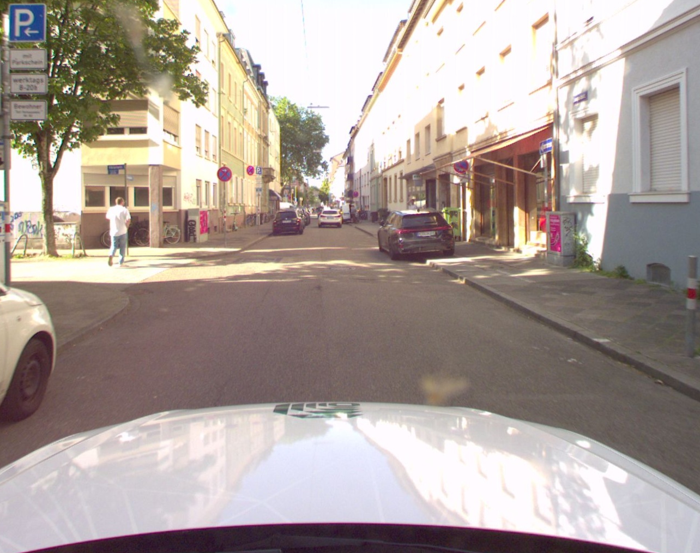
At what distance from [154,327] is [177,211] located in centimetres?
1622

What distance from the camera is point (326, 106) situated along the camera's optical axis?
3008cm

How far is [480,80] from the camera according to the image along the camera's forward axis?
753 inches

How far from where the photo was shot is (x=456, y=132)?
22093mm

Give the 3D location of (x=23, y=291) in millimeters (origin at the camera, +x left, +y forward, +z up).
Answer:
(2460, 3831, -111)

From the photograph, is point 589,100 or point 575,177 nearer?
point 589,100

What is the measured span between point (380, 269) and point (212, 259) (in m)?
5.58

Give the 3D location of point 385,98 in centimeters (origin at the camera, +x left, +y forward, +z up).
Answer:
(-293, 4472, 1530)

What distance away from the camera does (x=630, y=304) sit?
315 inches

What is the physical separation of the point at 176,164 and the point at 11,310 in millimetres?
18605

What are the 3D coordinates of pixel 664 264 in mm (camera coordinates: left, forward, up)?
(-5316, 9547, 260)

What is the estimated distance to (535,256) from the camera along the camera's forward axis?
14.4 m

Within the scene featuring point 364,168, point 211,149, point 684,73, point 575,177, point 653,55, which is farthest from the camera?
point 364,168

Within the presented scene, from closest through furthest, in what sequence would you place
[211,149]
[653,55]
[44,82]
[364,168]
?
[44,82]
[653,55]
[211,149]
[364,168]

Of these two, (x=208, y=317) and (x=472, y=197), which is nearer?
(x=208, y=317)

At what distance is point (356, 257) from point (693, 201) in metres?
9.01

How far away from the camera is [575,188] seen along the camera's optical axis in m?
12.3

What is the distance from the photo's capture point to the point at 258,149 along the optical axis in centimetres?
4911

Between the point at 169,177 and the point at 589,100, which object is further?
the point at 169,177

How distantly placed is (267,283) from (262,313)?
297cm

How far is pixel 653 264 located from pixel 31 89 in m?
10.0

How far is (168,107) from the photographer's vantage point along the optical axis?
781 inches

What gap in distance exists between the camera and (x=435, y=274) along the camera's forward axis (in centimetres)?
1241
